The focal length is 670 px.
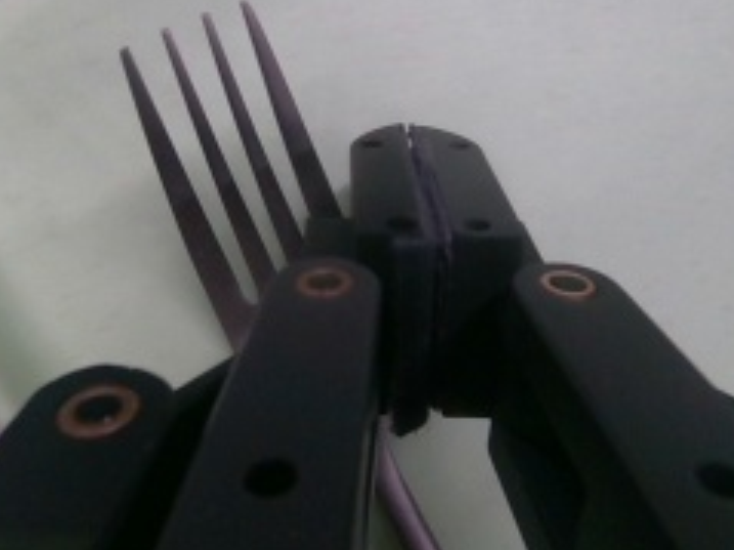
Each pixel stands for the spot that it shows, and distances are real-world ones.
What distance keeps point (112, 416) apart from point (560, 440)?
0.150 ft

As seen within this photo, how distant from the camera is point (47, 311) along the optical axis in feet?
0.31

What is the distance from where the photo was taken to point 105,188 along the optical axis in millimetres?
99

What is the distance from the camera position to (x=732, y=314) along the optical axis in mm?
119

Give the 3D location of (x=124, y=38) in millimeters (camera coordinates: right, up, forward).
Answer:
(-38, 37, 101)

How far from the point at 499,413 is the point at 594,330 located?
0.068 feet

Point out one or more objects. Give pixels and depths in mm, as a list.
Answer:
- fork [219, 158]: 102 mm

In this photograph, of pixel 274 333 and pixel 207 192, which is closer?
pixel 274 333

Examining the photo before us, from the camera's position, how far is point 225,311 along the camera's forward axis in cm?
10.1

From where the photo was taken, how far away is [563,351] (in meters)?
0.07

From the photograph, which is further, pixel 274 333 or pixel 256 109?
pixel 256 109

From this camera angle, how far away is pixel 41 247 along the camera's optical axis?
97 millimetres

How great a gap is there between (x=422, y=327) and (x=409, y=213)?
0.01 metres

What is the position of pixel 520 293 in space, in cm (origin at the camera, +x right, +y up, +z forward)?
(1.8, -0.2, 7.6)

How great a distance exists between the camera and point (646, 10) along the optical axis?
120 mm

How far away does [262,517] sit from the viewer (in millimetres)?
49

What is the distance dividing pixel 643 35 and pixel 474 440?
7.8 centimetres

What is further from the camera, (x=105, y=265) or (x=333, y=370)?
(x=105, y=265)
